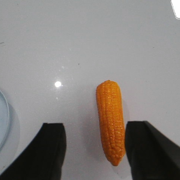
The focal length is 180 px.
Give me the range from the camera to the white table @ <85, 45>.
The camera is 415 millimeters from the white table @ <85, 45>.

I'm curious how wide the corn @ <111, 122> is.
I'd estimate 38 millimeters.

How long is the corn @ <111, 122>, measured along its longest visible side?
136 millimeters end to end.

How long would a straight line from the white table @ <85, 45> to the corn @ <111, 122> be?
Estimated: 204 millimeters.

